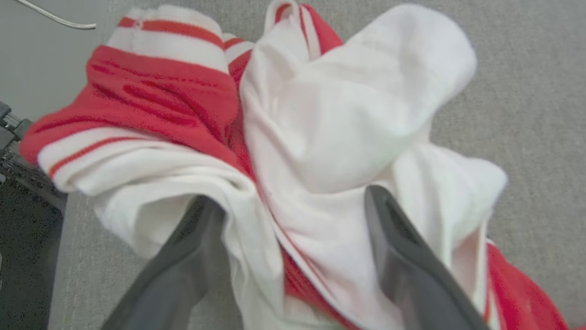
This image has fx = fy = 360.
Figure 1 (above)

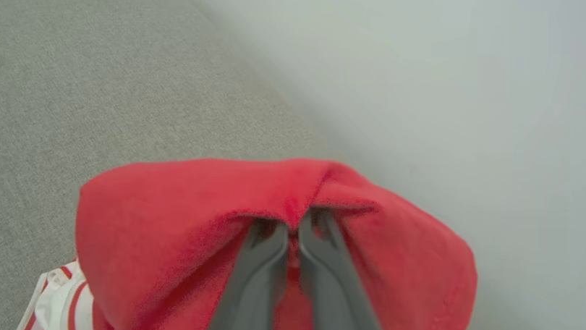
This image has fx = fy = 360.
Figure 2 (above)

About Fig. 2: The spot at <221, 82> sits 44.7 cm from the camera.
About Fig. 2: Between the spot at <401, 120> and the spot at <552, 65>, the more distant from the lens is the spot at <401, 120>.
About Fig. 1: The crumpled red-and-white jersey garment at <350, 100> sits 10.6 cm from the camera.
